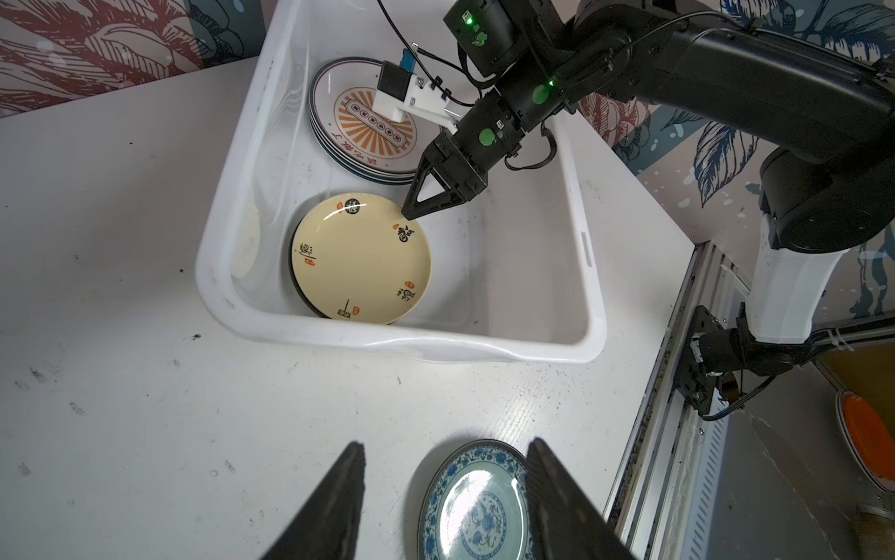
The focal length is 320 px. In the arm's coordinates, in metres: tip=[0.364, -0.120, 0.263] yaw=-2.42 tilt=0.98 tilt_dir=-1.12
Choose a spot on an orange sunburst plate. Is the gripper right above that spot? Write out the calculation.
Orange sunburst plate: at (373, 131)
Where the gripper would land: (346, 446)
Gap right in the picture ≈ -0.013 m (measured in the arm's xy plane; from this camera angle, the point appears right of the landing spot)
Gap up in the picture ≈ 0.348 m
Picture right, in the arm's axes = (cos(yaw), sin(yaw)) = (cos(-2.42), sin(-2.42)) = (-0.751, -0.661)
Picture up, in the arm's axes = (-sin(yaw), cos(yaw)) = (0.661, -0.751)
Move = gap right × picture right + gap up × picture up = -0.013 × (-0.751, -0.661) + 0.348 × (0.661, -0.751) = (0.240, -0.253) m
Goal = tip + move = (0.364, -0.120) + (0.240, -0.253) = (0.604, -0.373) m
Length of the move = √(0.240² + (-0.253)²) = 0.349 m
Lined up (within 0.02 m)? 0.349 ≥ 0.02, so no
